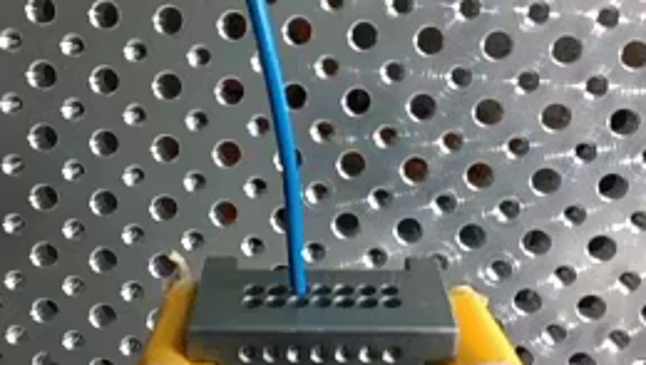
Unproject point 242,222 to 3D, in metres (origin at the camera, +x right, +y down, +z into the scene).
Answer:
(-0.026, 0.013, 0.244)

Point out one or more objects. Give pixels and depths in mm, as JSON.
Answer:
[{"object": "connector", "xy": [316, 314], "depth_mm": 122}]

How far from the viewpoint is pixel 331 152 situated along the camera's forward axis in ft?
0.777

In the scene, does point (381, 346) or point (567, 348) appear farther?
point (567, 348)

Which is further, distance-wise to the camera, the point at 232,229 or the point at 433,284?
the point at 232,229

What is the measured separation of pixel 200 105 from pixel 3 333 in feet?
0.353

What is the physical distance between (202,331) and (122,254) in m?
0.138

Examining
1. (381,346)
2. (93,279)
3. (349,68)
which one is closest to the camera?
(381,346)

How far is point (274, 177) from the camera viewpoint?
240mm

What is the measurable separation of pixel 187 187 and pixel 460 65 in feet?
0.311

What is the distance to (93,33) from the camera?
9.19 inches

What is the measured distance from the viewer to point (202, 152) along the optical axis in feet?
0.786

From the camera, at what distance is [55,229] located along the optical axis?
0.249 m

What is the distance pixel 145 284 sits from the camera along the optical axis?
9.87 inches

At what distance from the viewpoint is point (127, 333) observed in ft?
0.837

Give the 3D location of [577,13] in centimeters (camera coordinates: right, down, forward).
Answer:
(7.5, -5.0, 22.3)

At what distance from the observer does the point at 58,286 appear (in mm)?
253

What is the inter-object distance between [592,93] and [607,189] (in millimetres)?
33
